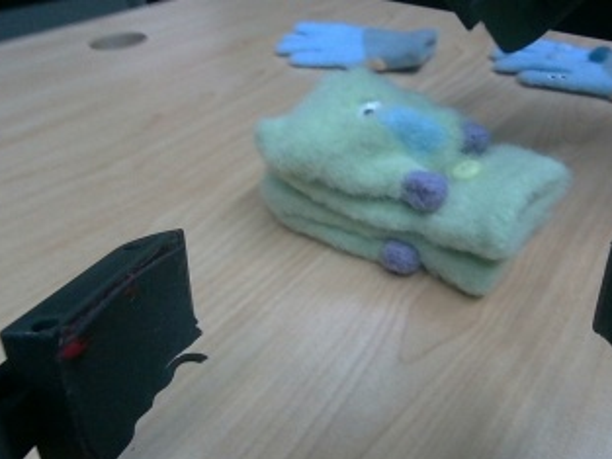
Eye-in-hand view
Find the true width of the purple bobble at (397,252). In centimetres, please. around 1.5 centimetres
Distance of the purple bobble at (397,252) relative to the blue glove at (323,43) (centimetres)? around 24.9 centimetres
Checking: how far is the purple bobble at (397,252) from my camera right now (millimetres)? around 163 millimetres
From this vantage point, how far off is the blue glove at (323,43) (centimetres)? around 34.6 centimetres
